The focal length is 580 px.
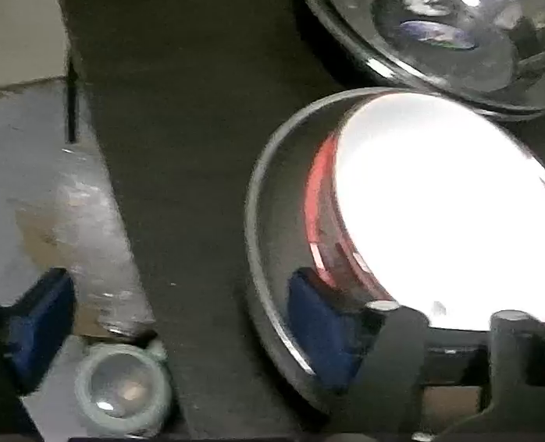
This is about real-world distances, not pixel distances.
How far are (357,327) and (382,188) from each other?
0.065 meters

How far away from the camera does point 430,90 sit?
0.835 ft

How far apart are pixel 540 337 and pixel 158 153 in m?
0.172

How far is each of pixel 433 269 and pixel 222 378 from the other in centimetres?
7.9

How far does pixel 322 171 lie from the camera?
6.54 inches

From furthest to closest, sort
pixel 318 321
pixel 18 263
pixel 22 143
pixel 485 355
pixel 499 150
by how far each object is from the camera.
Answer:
1. pixel 22 143
2. pixel 18 263
3. pixel 499 150
4. pixel 318 321
5. pixel 485 355

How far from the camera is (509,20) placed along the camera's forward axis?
33.0cm

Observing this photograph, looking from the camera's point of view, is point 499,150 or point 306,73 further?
point 306,73

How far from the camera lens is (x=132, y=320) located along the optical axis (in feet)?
2.218

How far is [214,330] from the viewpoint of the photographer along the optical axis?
200mm

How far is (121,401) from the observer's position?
67.3 cm

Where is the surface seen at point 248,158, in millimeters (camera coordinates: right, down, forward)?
(-10, -26, 242)

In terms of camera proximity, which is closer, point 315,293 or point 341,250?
point 315,293

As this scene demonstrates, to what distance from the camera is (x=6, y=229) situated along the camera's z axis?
0.975 meters

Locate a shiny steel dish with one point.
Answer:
(275,228)

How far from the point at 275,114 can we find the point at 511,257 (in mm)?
132

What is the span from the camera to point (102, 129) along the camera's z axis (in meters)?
0.231

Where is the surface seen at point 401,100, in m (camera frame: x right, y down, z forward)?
(0.043, -0.038, 0.187)
